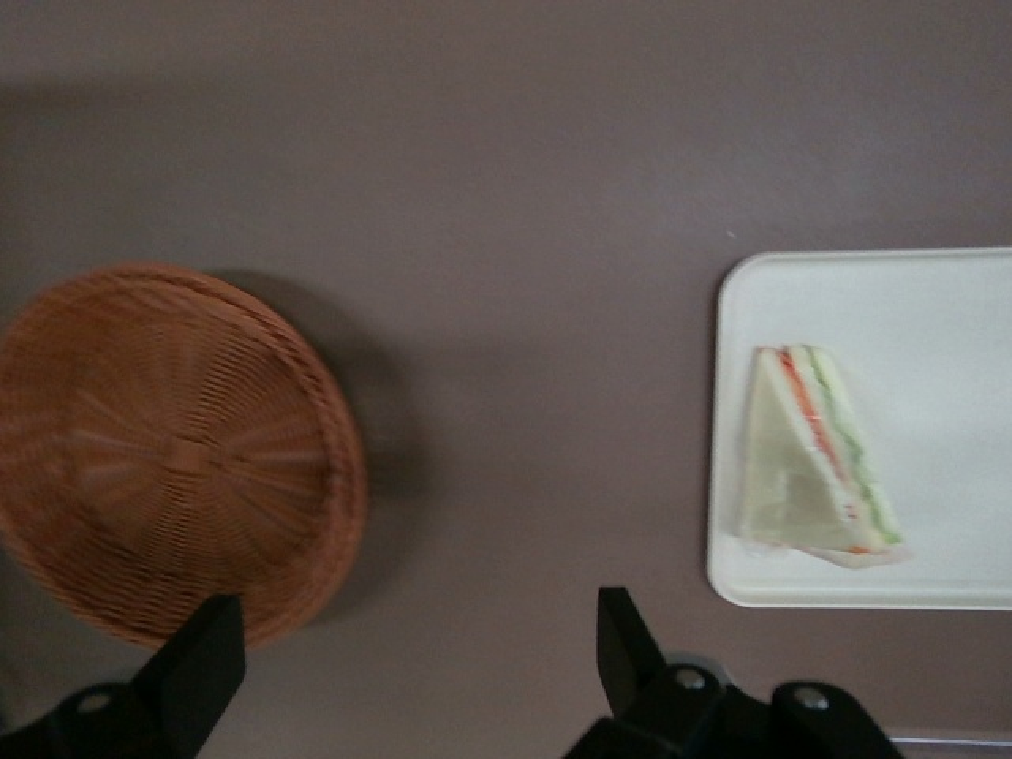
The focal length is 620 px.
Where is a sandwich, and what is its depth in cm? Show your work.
Position in the image: (813, 494)
Endpoints: (821, 557), (834, 364)
Size in pixels = √((834 - 821)² + (557 - 364)²) = 193 px
Physical size ≈ 14.5 cm
Distance = focal length × physical size / size in pixels = 620 × 14.5 / 193 = 46.6 cm
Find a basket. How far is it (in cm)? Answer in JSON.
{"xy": [184, 462], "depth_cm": 47.7}
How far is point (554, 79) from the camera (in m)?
0.41
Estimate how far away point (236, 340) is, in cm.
44.8
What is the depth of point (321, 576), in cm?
44.2
